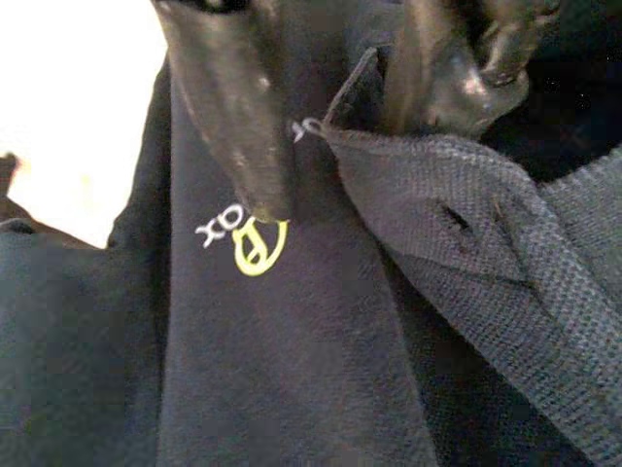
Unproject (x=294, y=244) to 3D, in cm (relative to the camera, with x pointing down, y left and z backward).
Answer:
(0.1, 0.3, -9.0)

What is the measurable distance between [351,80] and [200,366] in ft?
0.256

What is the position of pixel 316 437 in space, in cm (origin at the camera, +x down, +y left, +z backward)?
(3.8, -0.2, -7.5)

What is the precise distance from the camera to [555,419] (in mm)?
59

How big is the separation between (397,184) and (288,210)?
0.087 ft

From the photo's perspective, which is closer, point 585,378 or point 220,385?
point 585,378

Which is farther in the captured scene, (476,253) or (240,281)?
(240,281)

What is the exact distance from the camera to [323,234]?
0.088m

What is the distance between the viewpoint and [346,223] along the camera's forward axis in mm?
87

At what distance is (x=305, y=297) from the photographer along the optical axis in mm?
84

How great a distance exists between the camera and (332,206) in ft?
0.291

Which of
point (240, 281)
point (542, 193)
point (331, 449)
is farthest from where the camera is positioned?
point (240, 281)

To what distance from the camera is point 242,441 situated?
76 mm

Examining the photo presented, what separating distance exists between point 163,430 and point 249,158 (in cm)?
6.3

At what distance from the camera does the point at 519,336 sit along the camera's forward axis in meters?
0.057

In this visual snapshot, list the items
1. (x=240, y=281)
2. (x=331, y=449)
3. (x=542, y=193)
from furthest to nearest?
(x=240, y=281), (x=331, y=449), (x=542, y=193)

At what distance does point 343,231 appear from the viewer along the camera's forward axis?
0.087 metres

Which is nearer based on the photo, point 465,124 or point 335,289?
point 465,124

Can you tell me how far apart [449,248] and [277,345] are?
0.136ft

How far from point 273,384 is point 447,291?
39mm

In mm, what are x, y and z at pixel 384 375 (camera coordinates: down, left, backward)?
(23, -13, -67)

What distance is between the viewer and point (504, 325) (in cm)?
5.8
